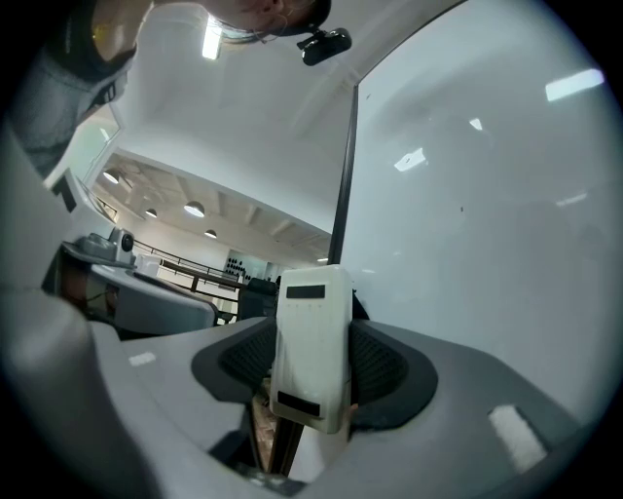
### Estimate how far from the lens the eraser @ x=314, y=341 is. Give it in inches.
3.4 in.

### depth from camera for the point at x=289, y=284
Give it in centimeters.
10.2 cm.

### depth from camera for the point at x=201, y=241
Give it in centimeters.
619.8 cm.

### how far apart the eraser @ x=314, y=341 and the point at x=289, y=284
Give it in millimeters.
43 mm.

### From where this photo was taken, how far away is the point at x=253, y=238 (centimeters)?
680.8 cm.

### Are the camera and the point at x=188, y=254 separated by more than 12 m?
No.

